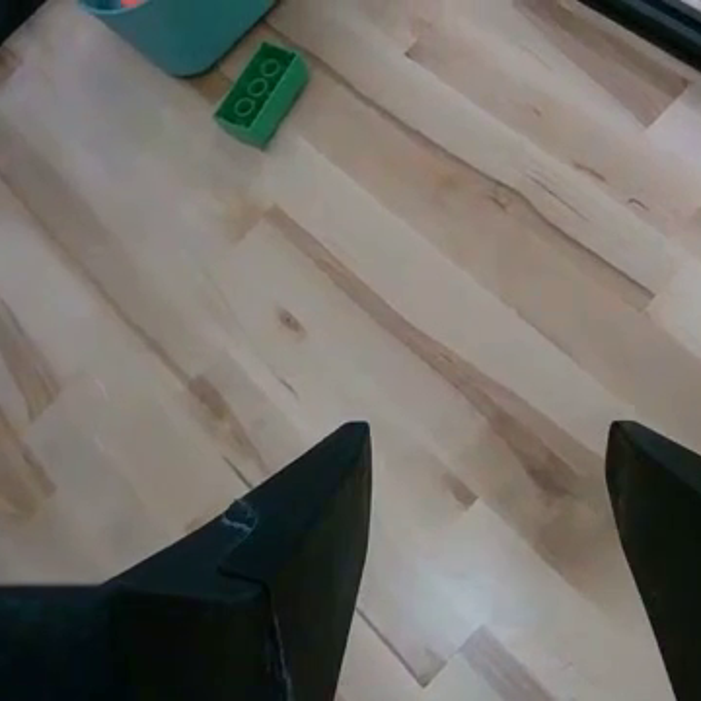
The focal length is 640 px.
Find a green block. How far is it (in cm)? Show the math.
Position in the image: (259, 100)
Edges: (240, 77), (288, 110)
Size in pixels = √((288 − 240)² + (110 − 77)²) = 58 px
Actual size ≈ 4.0 cm
Distance from the camera = focal length × actual size / size in pixels = 640 × 4.0 / 58 = 44.1 cm
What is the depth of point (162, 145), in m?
0.442
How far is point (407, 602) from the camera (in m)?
0.327
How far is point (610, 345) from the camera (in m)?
0.343
